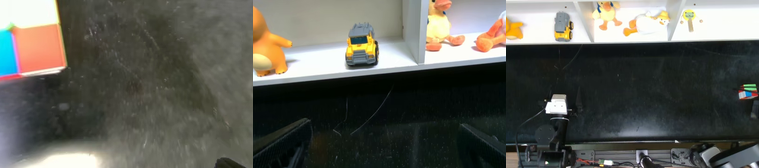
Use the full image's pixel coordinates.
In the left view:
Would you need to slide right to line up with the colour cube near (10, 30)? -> No
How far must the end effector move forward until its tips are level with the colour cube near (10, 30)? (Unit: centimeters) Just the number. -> 5.4
